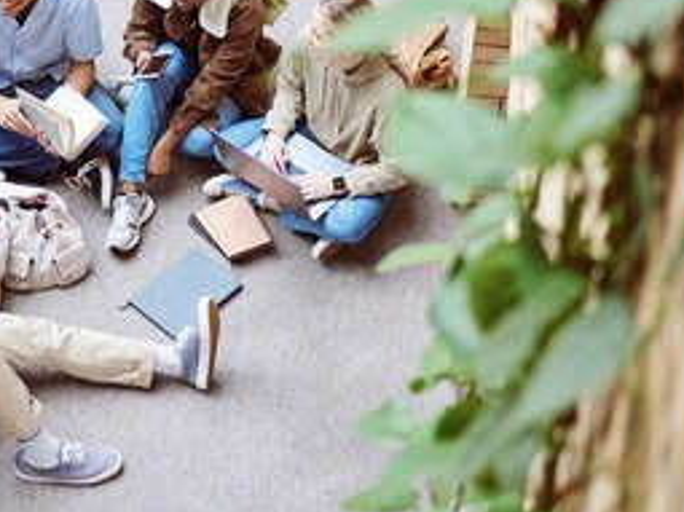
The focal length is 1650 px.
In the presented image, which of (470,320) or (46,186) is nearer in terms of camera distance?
(470,320)

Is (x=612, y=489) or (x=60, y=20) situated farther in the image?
(x=60, y=20)

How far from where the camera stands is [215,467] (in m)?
4.59

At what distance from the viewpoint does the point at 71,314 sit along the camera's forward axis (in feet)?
16.0

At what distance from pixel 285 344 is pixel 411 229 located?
1.97 ft

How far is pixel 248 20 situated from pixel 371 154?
557 mm

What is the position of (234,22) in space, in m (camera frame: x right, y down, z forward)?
(-0.32, -0.71, 5.00)

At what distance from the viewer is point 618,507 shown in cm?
172

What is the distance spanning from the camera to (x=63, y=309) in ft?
16.1

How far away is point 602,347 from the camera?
1.44m

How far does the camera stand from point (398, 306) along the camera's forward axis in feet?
16.2

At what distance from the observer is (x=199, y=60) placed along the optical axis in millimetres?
5198

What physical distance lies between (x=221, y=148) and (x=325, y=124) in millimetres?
331

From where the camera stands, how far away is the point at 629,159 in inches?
67.6

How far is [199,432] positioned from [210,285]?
0.50 m

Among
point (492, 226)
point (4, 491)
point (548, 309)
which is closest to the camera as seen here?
point (548, 309)

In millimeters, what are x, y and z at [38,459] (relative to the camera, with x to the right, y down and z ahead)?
(-831, 563, 4497)

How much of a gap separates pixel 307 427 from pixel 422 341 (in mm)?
449

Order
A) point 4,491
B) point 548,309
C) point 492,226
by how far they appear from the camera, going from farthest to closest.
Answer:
point 4,491 > point 492,226 > point 548,309

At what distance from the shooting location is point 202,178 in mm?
5229

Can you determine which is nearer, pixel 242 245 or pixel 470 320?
pixel 470 320

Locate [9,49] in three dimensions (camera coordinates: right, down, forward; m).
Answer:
(-1.03, -0.64, 5.05)

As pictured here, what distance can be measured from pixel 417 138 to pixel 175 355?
3.28m
